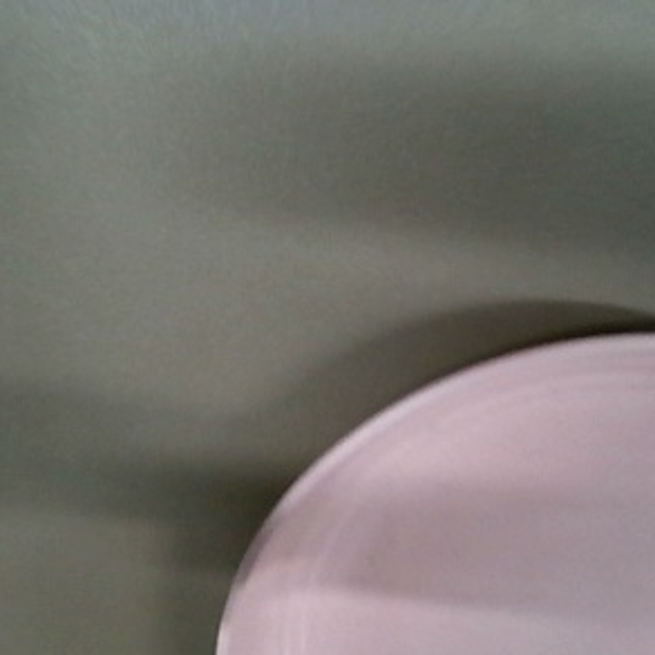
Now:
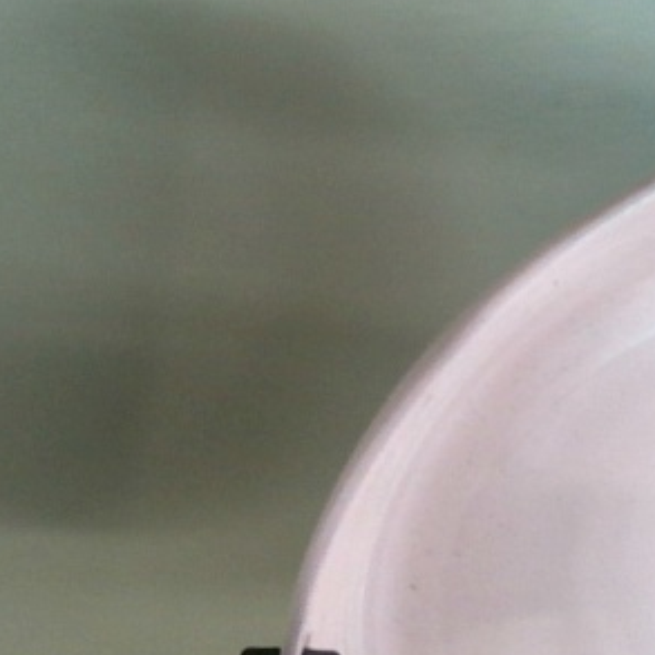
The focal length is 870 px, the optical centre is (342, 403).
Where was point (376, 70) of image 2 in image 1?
out of view
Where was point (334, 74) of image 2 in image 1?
out of view
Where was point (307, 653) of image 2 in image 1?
on the gripper
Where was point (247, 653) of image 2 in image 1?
on the gripper
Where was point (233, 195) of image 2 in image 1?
out of view
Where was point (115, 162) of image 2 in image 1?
out of view
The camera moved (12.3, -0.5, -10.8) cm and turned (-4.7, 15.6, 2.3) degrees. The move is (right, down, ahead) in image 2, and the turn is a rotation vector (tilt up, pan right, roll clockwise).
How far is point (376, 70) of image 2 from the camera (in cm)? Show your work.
Same point in image 1: out of view, so can't triangulate
Estimated depth ~ 30.4 cm
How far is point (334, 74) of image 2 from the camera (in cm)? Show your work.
Same point in image 1: out of view, so can't triangulate
Estimated depth ~ 30.2 cm
